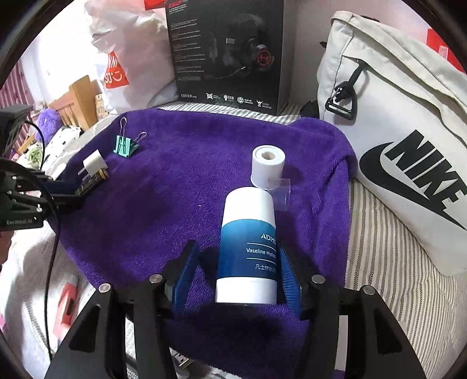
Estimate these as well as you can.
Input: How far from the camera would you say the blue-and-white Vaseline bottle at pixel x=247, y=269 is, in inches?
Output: I'd say 3.5 in.
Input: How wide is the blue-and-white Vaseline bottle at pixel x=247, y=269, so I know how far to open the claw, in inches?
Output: That'd be about 1.3 in.
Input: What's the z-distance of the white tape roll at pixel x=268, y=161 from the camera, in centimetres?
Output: Close to 14.7 cm.
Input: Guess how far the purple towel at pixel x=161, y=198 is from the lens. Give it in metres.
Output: 0.163 m.
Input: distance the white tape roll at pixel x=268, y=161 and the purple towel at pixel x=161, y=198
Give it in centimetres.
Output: About 10.6 cm, straight-line.
